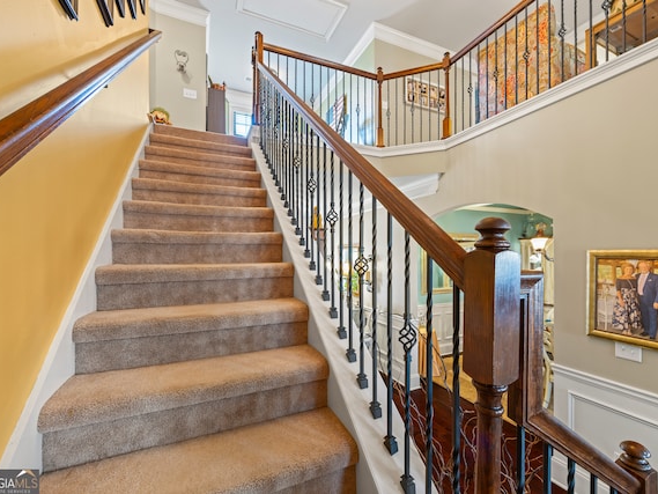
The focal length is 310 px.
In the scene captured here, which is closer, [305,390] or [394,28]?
[305,390]

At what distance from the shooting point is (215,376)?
114 centimetres

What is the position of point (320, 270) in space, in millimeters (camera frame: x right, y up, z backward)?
(-42, -124, -1673)

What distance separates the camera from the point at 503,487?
94.4 inches

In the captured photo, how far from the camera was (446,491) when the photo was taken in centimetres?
239

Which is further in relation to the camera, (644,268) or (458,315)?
(644,268)

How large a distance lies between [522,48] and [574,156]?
333 centimetres

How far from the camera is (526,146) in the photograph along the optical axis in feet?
8.41

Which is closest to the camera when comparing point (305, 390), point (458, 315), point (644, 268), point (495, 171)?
point (458, 315)

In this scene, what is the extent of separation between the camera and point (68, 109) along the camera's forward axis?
0.89 m

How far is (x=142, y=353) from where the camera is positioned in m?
1.24

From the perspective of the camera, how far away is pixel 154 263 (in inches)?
67.2

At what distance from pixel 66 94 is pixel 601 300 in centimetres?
294

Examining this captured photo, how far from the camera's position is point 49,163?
3.58 ft

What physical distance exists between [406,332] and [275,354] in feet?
2.11

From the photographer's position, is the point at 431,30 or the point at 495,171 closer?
the point at 495,171

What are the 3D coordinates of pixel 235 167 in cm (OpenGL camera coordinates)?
(-83, 71, -278)

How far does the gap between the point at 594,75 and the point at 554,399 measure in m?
2.40

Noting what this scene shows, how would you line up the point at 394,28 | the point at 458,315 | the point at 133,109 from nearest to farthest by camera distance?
1. the point at 458,315
2. the point at 133,109
3. the point at 394,28

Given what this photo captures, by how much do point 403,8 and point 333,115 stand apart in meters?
1.96

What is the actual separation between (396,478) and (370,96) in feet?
17.0

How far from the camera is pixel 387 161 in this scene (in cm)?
363

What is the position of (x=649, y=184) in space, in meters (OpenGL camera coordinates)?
(1.93, 0.37, -1.83)
